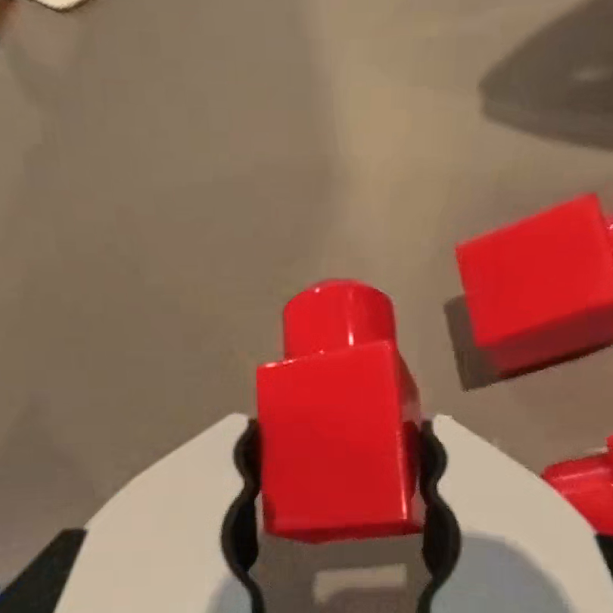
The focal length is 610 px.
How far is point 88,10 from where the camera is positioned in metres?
0.36

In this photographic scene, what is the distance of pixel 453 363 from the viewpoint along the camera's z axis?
20.0cm

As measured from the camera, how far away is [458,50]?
241mm

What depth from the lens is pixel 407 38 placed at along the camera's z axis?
0.25 meters

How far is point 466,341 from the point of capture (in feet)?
0.66

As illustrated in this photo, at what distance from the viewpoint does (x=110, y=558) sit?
82mm

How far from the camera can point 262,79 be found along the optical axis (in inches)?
11.17
